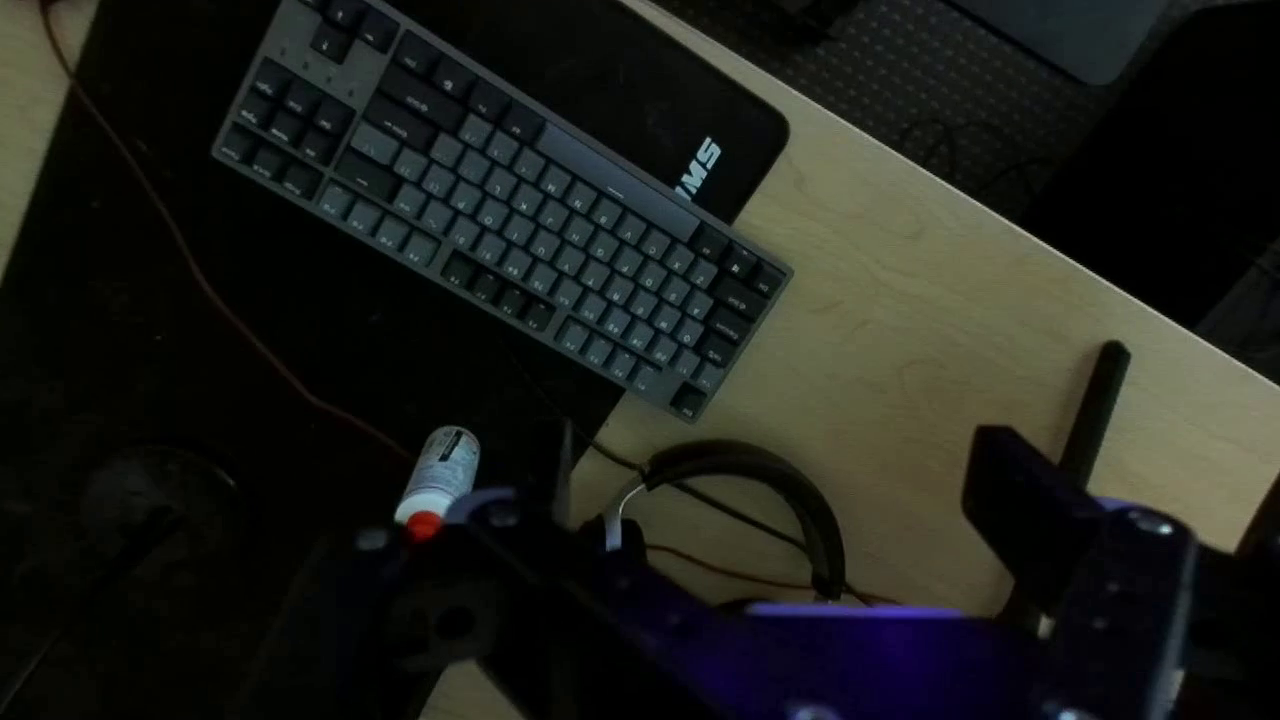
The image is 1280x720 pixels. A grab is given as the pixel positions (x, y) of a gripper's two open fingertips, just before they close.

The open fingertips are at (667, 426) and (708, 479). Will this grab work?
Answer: Yes

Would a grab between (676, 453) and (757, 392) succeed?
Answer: No

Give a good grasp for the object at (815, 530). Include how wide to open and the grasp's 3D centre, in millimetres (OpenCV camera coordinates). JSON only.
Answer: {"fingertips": [[761, 505], [797, 431]], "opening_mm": 68, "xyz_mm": [108, 81, 569]}

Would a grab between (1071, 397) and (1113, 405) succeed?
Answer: Yes

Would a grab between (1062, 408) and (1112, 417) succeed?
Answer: Yes

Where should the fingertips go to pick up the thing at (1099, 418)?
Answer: [[1055, 405], [1121, 415]]

